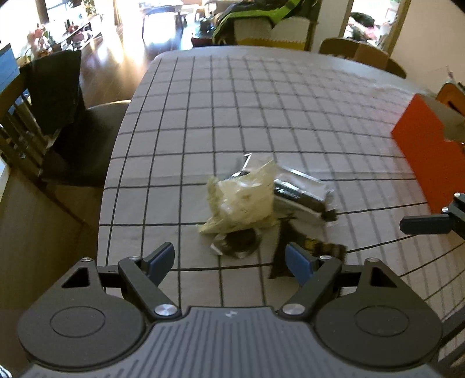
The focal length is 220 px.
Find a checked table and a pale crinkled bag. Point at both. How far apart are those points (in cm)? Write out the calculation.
Checked table: at (261, 110), depth ≈ 32.5 cm
Pale crinkled bag: at (244, 201), depth ≈ 17.8 cm
Difference across the image ≈ 14.2 cm
Depth difference = 32.5 - 17.8 = 14.7 cm
Straight-line distance = sqrt(difference across the image^2 + depth difference^2) = sqrt(14.2^2 + 14.7^2) = 20.4 cm
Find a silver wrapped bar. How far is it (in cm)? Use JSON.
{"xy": [302, 195], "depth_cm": 22.3}
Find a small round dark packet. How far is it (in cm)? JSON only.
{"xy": [240, 243], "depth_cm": 20.6}
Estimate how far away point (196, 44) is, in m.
2.08
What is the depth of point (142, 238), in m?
0.21
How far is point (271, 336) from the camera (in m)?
0.05
